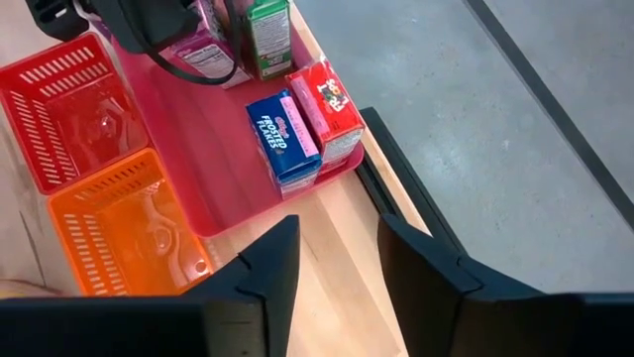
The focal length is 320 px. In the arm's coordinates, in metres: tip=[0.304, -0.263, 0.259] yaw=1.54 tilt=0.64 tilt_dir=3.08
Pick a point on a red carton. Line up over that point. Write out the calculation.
Red carton: pixel (327, 104)
Where the gripper would land: (320, 259)
Offset right in the picture ≈ 0.001 m
Offset up in the picture ≈ 0.118 m
Picture right, in the arm's axes = (cos(yaw), sin(yaw)) = (cos(1.54), sin(1.54)) = (0.031, 1.000)
Picture up, in the arm's axes = (-sin(yaw), cos(yaw)) = (-1.000, 0.031)
Move = offset right × picture right + offset up × picture up = 0.001 × (0.031, 1.000) + 0.118 × (-1.000, 0.031) = (-0.118, 0.005) m
New position = tip + move = (0.304, -0.263) + (-0.118, 0.005) = (0.186, -0.258) m
Length of the move = √((-0.118)² + 0.005²) = 0.118 m
Lined up already (within 0.02 m)? 0.118 ≥ 0.02, so no
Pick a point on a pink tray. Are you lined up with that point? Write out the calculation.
Pink tray: pixel (214, 178)
Where the gripper would land: (320, 259)
Offset right in the picture ≈ -0.124 m
Offset up in the picture ≈ 0.089 m
Picture right, in the arm's axes = (cos(yaw), sin(yaw)) = (cos(1.54), sin(1.54)) = (0.031, 1.000)
Picture up, in the arm's axes = (-sin(yaw), cos(yaw)) = (-1.000, 0.031)
Move = offset right × picture right + offset up × picture up = -0.124 × (0.031, 1.000) + 0.089 × (-1.000, 0.031) = (-0.093, -0.121) m
New position = tip + move = (0.304, -0.263) + (-0.093, -0.121) = (0.211, -0.384) m
Length of the move = √((-0.093)² + (-0.121)²) = 0.153 m
Lined up (within 0.02 m)? 0.153 ≥ 0.02, so no
